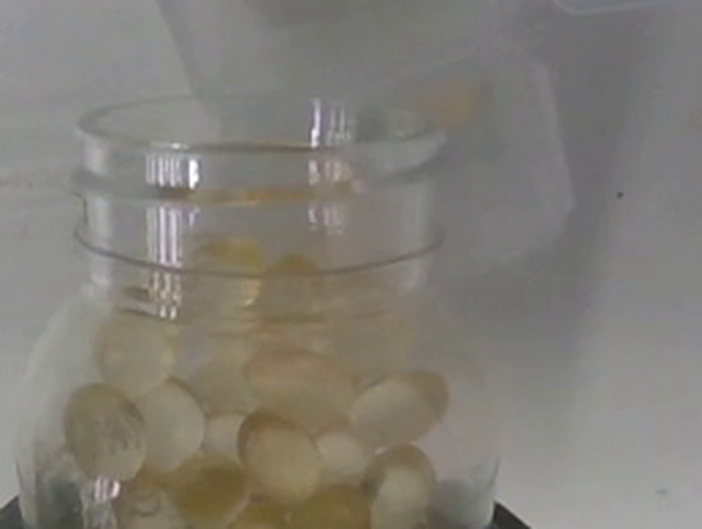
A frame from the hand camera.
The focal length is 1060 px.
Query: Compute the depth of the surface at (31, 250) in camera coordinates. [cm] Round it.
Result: I'd say 16 centimetres.
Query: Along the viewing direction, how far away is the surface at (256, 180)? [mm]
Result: 92 millimetres or so.
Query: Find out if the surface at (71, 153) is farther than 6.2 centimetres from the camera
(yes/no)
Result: Yes
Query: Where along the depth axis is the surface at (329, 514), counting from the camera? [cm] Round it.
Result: About 9 centimetres.
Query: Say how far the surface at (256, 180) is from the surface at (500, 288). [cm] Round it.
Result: It comes to 8 centimetres.
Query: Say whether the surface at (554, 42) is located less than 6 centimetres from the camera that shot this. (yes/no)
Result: No
